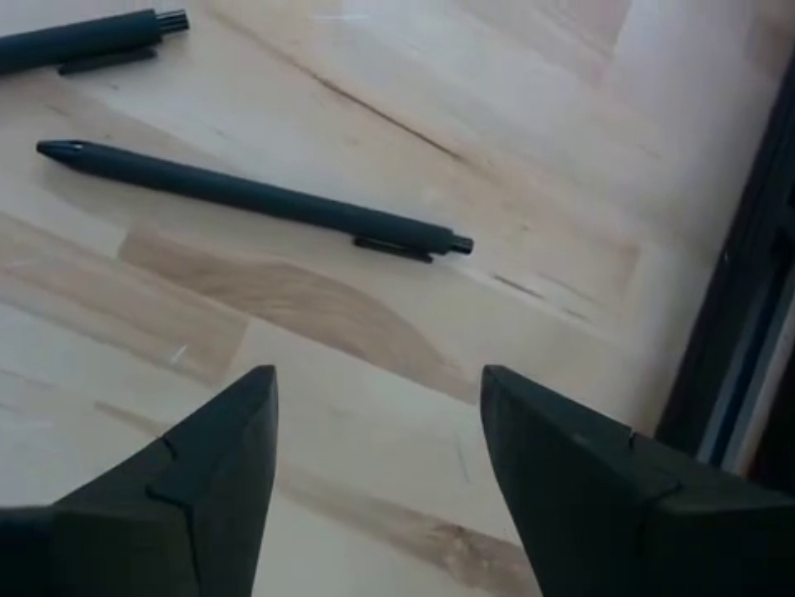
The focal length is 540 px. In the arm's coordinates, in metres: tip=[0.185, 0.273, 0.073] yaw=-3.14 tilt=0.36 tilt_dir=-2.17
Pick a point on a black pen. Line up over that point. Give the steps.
Black pen: pixel (386, 232)
Spot straight below the gripper: (322, 336)
Error right in the picture ≈ 0.022 m
Error up in the picture ≈ 0.036 m
Picture right, in the arm's axes = (cos(yaw), sin(yaw)) = (cos(-3.14), sin(-3.14)) = (-1.000, -0.002)
Picture up, in the arm's axes = (-sin(yaw), cos(yaw)) = (0.002, -1.000)
Move = error right · picture right + error up · picture up = 0.022 · (-1.000, -0.002) + 0.036 · (0.002, -1.000) = (-0.022, -0.036) m
Target = tip + move = (0.185, 0.273) + (-0.022, -0.036) = (0.163, 0.237) m
Distance to move = √((-0.022)² + (-0.036)²) = 0.042 m
Lined up already (within 0.02 m)? 0.042 ≥ 0.02, so no
